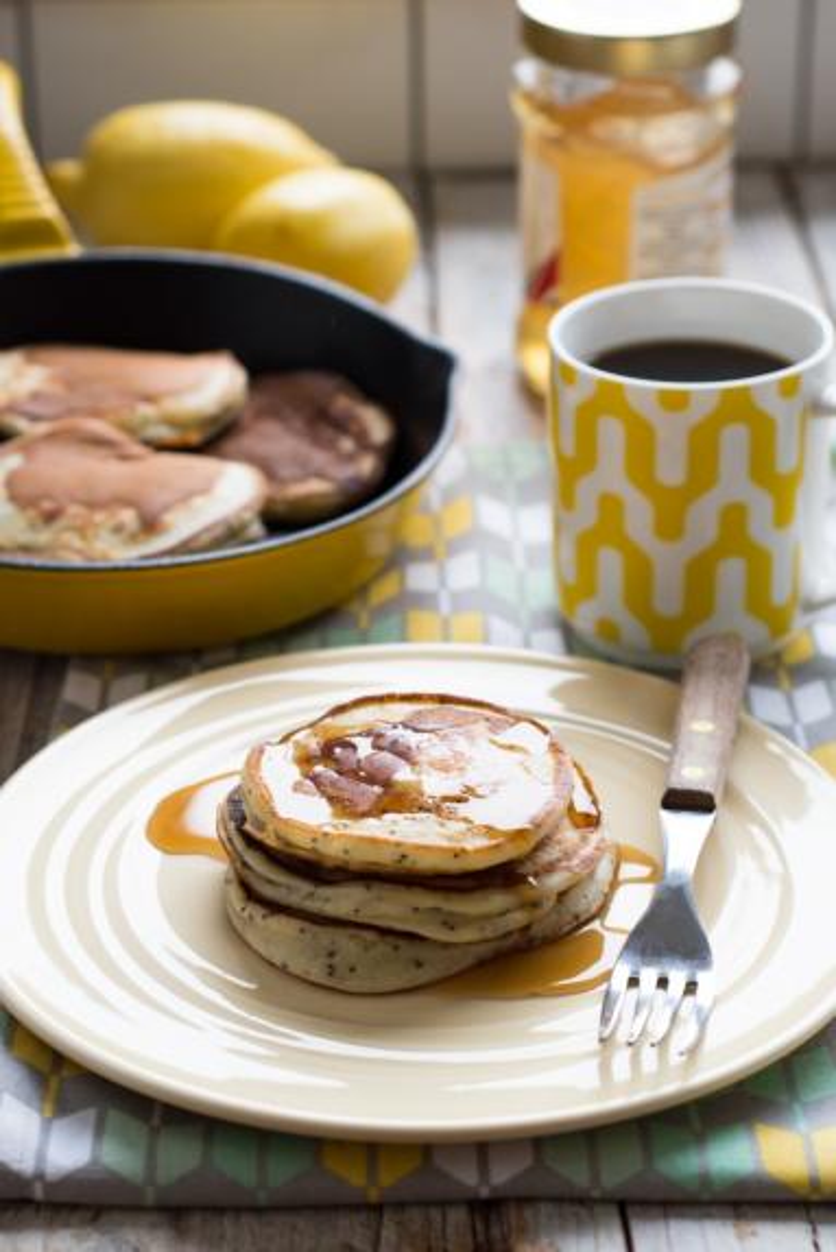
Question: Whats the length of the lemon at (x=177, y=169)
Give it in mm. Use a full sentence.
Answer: At full length, the lemon at (x=177, y=169) measures close to 101 millimetres.

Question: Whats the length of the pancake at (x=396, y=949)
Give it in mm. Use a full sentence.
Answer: At full length, the pancake at (x=396, y=949) measures close to 89 millimetres.

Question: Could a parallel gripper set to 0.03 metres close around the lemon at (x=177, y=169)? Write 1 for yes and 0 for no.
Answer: 0

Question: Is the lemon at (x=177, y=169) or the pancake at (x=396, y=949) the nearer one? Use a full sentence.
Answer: Of the lemon at (x=177, y=169) and the pancake at (x=396, y=949), the shallower in depth is the pancake.

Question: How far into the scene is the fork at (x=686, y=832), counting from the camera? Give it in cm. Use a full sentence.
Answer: Measured from the camera, the fork at (x=686, y=832) is 85.6 centimetres away.

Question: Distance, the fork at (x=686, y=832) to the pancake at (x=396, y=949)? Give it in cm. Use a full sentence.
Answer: The actual distance between the fork at (x=686, y=832) and the pancake at (x=396, y=949) is close to 10.2 centimetres.

